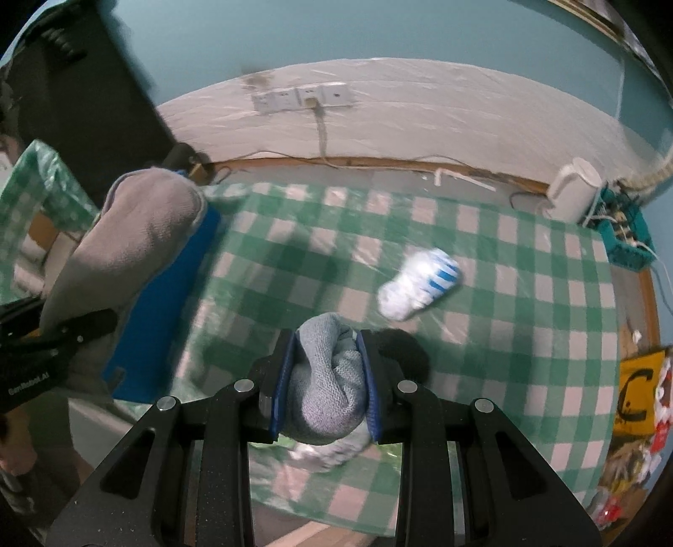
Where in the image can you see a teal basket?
[623,244]

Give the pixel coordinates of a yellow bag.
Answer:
[637,394]

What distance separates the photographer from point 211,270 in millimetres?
330

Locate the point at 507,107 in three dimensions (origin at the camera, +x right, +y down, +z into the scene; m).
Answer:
(0.532, -0.485, 0.502)

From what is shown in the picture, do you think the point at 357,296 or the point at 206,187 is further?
the point at 206,187

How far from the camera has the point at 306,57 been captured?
567mm

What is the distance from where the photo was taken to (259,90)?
69.6cm

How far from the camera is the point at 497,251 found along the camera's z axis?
27.7 cm

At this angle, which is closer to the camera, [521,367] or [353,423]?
[353,423]

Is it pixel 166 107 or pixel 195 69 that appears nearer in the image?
pixel 195 69

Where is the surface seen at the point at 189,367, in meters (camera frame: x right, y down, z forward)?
(-0.165, 0.114, 0.269)

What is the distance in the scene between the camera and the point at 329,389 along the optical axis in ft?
0.274

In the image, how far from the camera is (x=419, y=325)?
27.0cm

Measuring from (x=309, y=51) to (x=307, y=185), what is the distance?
545 mm

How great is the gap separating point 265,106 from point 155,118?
1.787 ft

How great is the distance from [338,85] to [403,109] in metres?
0.209

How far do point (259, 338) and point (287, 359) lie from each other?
21.2cm

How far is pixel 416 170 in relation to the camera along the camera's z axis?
83.4 centimetres

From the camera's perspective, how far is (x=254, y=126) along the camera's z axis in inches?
33.23
